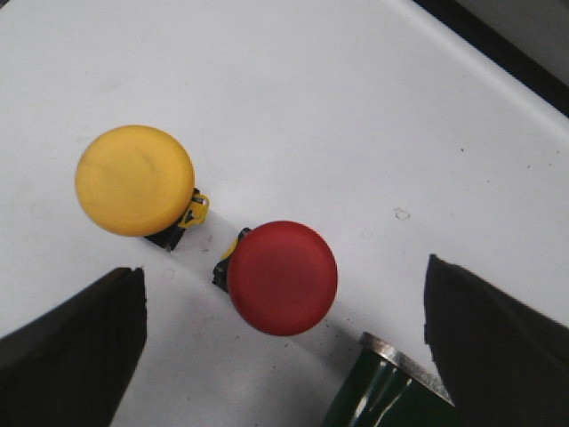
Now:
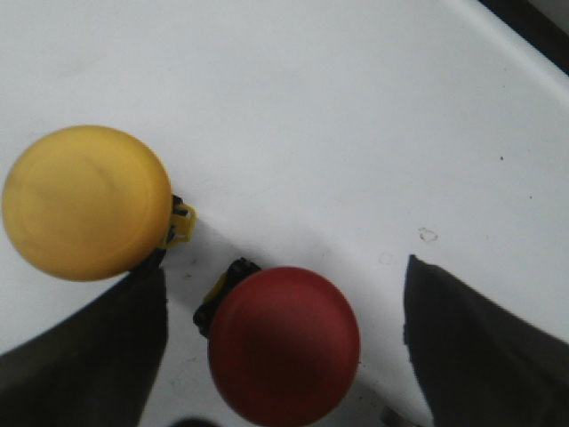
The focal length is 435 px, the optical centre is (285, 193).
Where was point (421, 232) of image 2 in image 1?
[396, 212]
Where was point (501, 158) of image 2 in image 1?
[462, 150]
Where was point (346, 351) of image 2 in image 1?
[328, 280]
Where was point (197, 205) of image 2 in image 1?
[211, 194]
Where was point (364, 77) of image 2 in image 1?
[345, 87]
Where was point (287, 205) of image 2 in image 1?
[284, 192]
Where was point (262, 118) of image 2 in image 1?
[262, 122]
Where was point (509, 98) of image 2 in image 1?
[467, 100]
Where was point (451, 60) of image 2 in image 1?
[416, 70]
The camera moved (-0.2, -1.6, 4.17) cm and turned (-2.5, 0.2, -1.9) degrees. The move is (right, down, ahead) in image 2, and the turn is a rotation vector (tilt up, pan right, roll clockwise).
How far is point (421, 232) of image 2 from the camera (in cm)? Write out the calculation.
Match in image 1: (396, 212)
Lens distortion: small
Corrected for the turn = (396, 212) rotated by (2.5, -0.2, 1.9) degrees = (394, 197)
Parallax in y = 197 - 232 = -35 px
Pixels from centre = 197 - 193 = 4 px
Depth = (focal length * move down - pixels from centre * move ahead) / parallax = (435 * (-1.6) - 4 * 4.17) / (-35) = (-696 - 16.68) / (-35) = -712.68 / (-35) = 20.4 cm
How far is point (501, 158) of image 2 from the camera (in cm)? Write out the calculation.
Match in image 1: (462, 150)
Lens distortion: small
Corrected for the turn = (462, 150) rotated by (2.5, -0.2, 1.9) degrees = (463, 137)
Parallax in x = 463 - 501 = -38 px
Pixels from centre = 463 - 285 = 178 px
Depth = (focal length * move right - pixels from centre * move ahead) / parallax = (435 * (-0.2) - 178 * 4.17) / (-38) = (-87 - 742.26) / (-38) = -829.26 / (-38) = 21.8 cm
